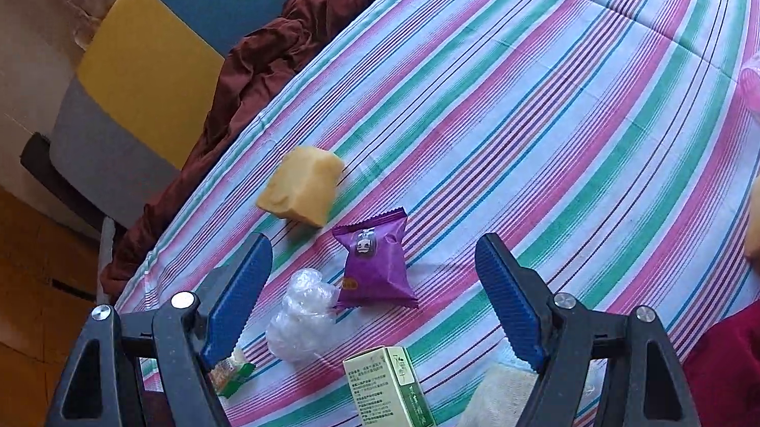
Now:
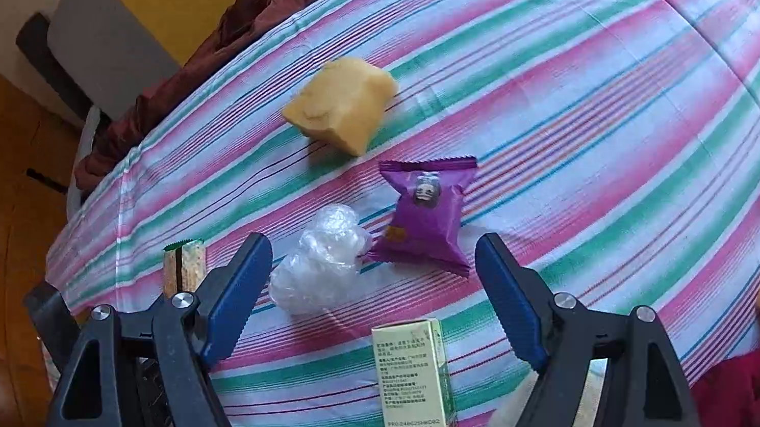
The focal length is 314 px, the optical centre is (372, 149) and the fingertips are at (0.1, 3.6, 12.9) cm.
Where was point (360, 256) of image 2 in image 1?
[333, 306]
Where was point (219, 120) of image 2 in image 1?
[215, 217]
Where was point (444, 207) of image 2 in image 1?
[381, 255]
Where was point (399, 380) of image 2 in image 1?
[369, 400]
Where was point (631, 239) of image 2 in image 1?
[568, 240]
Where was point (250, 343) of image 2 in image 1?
[266, 395]
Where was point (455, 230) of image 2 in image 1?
[401, 271]
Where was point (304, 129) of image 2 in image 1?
[276, 213]
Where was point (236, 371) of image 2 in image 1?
[257, 422]
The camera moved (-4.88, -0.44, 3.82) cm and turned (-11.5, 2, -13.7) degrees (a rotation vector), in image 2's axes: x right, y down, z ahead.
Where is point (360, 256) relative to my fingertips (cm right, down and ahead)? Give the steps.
Same point in image 1: (333, 306)
Lens distortion: too large to triangulate
Depth by eye ≈ 17.0 cm
Right of the camera ≈ -0.7 cm
Down from the camera ≈ 6.0 cm
Offset = (right, down, depth) − fingertips = (-0.7, 6.0, 17.0) − (0.1, 3.6, 12.9) = (-0.8, 2.4, 4.1) cm
Between the fingers? no
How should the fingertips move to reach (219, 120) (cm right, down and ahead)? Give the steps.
Same point in image 1: (215, 217)
Lens distortion: too large to triangulate
Depth by eye ≈ 30.9 cm
Right of the camera ≈ -16.5 cm
Down from the camera ≈ -3.1 cm
Offset = (right, down, depth) − fingertips = (-16.5, -3.1, 30.9) − (0.1, 3.6, 12.9) = (-16.6, -6.7, 18.0) cm
Between the fingers? no
